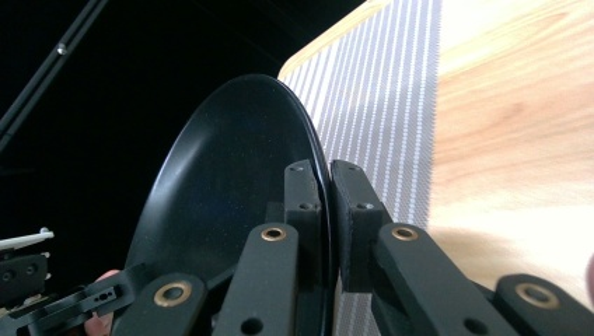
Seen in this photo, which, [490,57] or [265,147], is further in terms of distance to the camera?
[490,57]

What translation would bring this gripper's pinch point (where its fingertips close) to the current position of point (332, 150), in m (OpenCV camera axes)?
(0.030, -0.025, 0.213)

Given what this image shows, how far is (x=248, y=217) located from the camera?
0.555 feet

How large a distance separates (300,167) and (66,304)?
0.660 feet

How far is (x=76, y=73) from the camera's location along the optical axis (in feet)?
3.035

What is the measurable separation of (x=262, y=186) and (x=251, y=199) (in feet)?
0.041

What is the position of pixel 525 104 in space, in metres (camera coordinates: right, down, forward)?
(0.141, -0.039, 0.186)

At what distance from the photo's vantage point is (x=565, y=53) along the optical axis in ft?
0.591

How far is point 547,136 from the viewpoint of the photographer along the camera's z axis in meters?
0.168

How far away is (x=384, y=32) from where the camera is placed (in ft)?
1.129

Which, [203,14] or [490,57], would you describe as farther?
[203,14]

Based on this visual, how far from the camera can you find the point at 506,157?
0.181 m

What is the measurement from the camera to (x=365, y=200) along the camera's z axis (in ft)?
0.260

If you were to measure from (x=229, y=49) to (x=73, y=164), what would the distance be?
0.708 metres

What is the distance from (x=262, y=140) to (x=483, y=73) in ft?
0.559

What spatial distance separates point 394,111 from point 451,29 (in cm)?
8.4

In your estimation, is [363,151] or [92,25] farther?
[92,25]

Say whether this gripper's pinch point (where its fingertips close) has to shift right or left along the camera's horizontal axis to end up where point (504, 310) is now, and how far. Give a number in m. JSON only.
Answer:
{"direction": "right", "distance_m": 0.028}

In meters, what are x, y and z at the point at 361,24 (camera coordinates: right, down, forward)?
(0.086, -0.187, 0.397)

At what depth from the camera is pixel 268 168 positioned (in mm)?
162

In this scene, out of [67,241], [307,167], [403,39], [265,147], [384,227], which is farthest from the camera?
[67,241]

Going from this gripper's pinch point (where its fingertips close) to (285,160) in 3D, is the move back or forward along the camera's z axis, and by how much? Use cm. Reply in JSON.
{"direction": "forward", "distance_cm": 3.2}

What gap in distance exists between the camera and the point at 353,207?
76mm

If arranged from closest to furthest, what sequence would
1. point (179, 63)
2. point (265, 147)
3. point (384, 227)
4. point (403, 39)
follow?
point (384, 227), point (265, 147), point (403, 39), point (179, 63)

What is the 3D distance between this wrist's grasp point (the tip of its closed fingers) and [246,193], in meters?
0.075

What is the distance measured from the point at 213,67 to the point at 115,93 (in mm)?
378

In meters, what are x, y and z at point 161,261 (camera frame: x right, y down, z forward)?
(-0.096, 0.067, 0.216)
